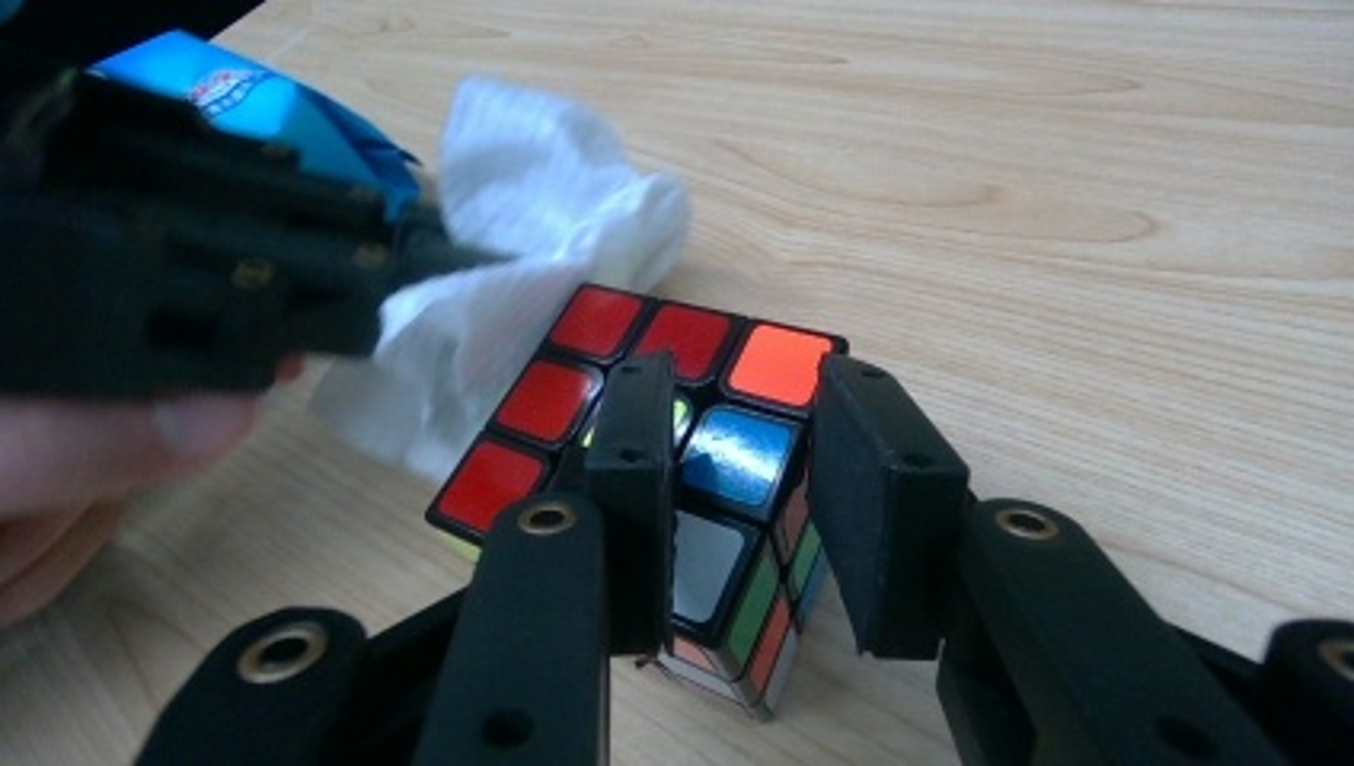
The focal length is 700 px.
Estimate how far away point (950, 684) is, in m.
0.071
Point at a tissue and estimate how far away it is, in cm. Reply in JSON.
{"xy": [547, 199], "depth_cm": 14.4}
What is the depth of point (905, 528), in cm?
7.2
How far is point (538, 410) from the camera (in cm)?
10.9
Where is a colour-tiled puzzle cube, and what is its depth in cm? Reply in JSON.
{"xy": [748, 566], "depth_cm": 8.6}
